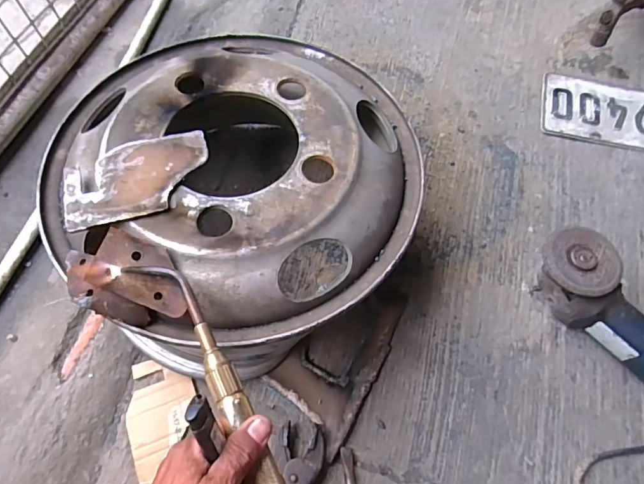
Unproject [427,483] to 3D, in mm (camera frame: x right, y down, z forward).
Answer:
(126, 288, 528)

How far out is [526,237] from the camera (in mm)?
683

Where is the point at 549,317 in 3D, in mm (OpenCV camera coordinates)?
(316, 105, 626)

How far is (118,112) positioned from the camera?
1.667ft

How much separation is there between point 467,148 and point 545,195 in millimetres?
144

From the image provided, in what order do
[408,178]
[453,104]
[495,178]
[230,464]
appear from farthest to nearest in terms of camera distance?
[453,104], [495,178], [408,178], [230,464]

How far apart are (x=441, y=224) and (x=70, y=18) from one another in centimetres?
77.2

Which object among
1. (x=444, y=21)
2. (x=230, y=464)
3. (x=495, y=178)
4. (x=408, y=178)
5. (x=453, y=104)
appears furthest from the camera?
(x=444, y=21)

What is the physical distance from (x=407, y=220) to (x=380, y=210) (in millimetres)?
36

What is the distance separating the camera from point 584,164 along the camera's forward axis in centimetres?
75.0

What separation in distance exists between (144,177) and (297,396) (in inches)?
12.66

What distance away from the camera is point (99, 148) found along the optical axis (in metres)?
0.48

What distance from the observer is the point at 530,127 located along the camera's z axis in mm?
784

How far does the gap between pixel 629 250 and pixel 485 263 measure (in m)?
0.22

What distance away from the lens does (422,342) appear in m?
0.61

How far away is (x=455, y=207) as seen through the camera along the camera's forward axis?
706 mm

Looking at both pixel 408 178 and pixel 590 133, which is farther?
pixel 590 133

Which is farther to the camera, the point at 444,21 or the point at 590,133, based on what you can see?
the point at 444,21

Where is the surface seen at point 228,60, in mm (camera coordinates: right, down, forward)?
(-116, -225, 552)

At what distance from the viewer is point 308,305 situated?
0.44 metres

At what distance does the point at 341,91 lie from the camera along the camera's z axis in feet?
1.77

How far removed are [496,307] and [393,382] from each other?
0.610 ft

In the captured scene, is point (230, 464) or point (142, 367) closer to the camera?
point (230, 464)
